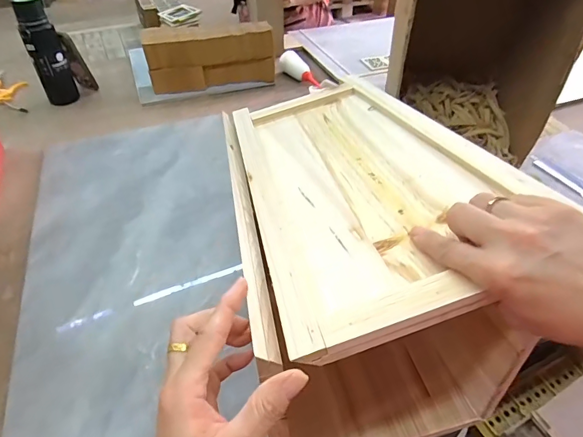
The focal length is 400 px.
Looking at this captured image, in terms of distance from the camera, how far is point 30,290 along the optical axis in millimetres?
628

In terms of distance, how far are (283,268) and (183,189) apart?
52.6 cm

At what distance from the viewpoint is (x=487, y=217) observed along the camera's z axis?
28.2 cm

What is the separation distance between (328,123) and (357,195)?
0.176 metres

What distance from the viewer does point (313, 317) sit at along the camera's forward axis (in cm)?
28.6

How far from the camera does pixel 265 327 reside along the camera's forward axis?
301 mm

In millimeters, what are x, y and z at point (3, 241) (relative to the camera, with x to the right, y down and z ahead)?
(-519, 41, 717)

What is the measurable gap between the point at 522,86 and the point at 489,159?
0.534 m

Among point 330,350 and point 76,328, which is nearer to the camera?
point 330,350

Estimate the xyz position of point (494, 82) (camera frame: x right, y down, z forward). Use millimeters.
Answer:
(466, -312, 912)

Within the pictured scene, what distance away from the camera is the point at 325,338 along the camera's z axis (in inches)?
10.69

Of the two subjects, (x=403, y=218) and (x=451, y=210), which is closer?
(x=451, y=210)

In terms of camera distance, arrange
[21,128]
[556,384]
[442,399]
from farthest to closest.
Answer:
[21,128] > [556,384] > [442,399]

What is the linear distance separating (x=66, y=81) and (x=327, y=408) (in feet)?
3.482

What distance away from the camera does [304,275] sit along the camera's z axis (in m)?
0.322

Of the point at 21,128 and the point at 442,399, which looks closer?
the point at 442,399

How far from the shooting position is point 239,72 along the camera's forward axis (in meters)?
1.129

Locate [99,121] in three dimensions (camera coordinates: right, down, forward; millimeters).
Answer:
(-497, -251, 1031)

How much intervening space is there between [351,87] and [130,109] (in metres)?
0.708

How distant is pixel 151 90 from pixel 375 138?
0.847m

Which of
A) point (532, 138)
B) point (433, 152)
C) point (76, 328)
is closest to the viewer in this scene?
point (433, 152)

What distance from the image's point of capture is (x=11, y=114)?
1039 millimetres

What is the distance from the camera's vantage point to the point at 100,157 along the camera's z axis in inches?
33.89
